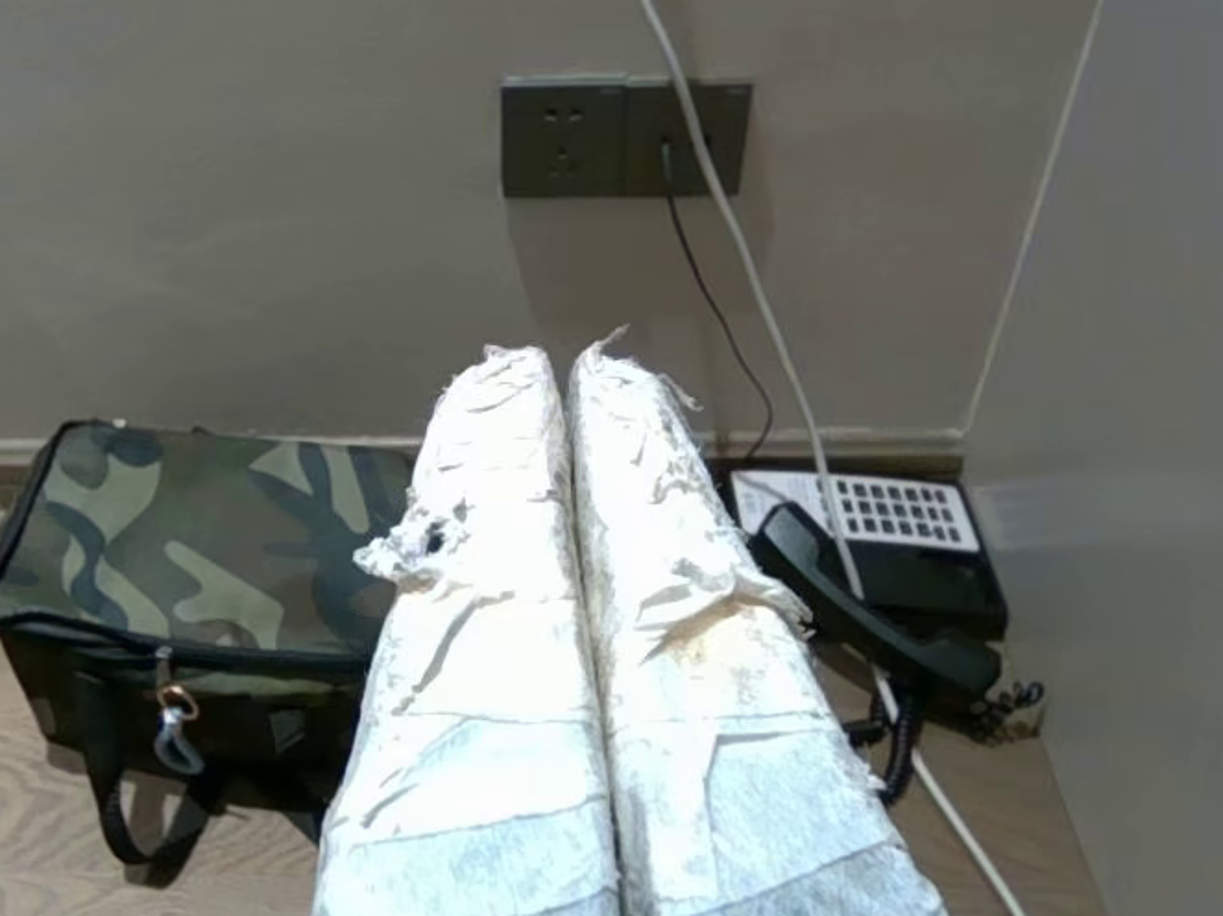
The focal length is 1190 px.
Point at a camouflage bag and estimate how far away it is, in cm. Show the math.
Location: (178, 597)
Edge pixels: (145, 863), (204, 433)
Size in pixels = sqrt((204 - 145)^2 + (863 - 433)^2) = 434 px
Real size ≈ 31.3 cm
Depth = focal length * real size / size in pixels = 1190 * 31.3 / 434 = 85.8 cm
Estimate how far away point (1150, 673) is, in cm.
72.7
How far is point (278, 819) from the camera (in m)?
0.864
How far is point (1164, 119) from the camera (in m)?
0.702
